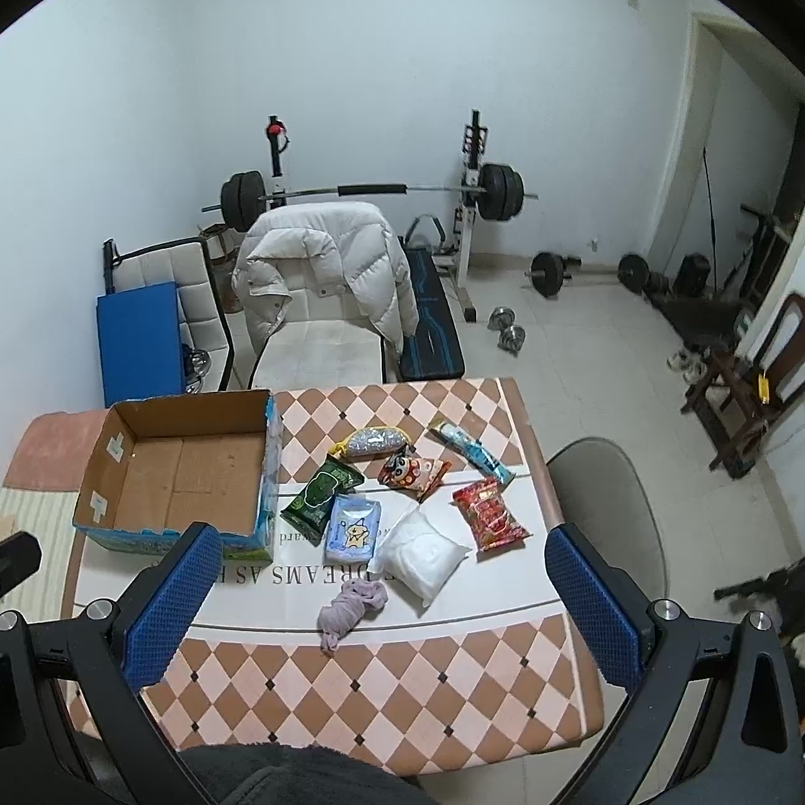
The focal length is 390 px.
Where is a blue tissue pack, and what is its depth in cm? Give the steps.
Pixel: (353, 526)
Edge pixels: (328, 527), (378, 535)
Size in the image = √((378 - 328)² + (535 - 527)²) = 51 px
True size ≈ 7.4 cm
Distance from the camera = focal length · true size / size in the image = 390 · 7.4 / 51 = 56.6 cm
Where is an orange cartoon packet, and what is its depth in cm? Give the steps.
Pixel: (412, 473)
Edge pixels: (387, 460), (440, 484)
Size in the image = √((440 - 387)² + (484 - 460)²) = 58 px
True size ≈ 9.3 cm
Distance from the camera = focal length · true size / size in the image = 390 · 9.3 / 58 = 62.5 cm
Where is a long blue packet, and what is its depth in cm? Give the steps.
Pixel: (470, 453)
Edge pixels: (433, 421), (511, 481)
Size in the image = √((511 - 433)² + (481 - 421)²) = 98 px
True size ≈ 17.1 cm
Distance from the camera = focal length · true size / size in the image = 390 · 17.1 / 98 = 68.1 cm
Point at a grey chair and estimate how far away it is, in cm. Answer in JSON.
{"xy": [613, 508], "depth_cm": 49.7}
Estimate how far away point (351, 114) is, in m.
1.569
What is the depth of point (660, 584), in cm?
38.1
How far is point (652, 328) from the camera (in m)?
2.064
